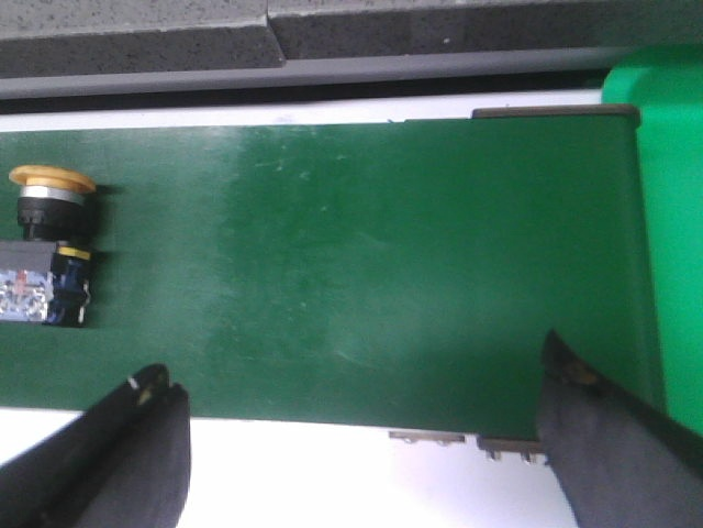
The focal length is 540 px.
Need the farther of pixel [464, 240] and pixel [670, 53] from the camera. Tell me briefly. In this photo, of pixel [464, 240] and pixel [670, 53], the more distant one is pixel [670, 53].
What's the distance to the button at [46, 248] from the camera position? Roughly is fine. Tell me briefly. The depth of the button at [46, 248] is 25 cm.
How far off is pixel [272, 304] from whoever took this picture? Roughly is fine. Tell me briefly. The camera is separated from pixel [272, 304] by 26 cm.
